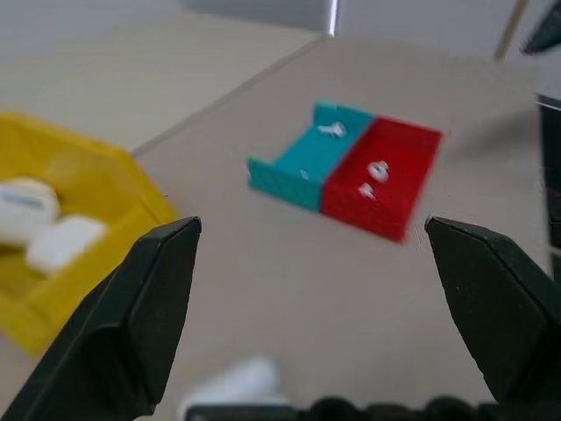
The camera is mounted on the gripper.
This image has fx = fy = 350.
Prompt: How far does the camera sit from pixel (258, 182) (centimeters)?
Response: The depth is 30.8 cm.

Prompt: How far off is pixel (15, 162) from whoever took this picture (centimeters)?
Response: Roughly 28.1 cm.

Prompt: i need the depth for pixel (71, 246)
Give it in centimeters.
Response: Close to 23.6 cm.

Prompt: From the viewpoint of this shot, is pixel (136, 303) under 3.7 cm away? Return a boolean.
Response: False

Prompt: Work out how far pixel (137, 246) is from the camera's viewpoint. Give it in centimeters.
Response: It's roughly 7.7 cm from the lens.

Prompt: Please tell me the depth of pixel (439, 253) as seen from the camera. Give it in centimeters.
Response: I'd say 9.7 cm.

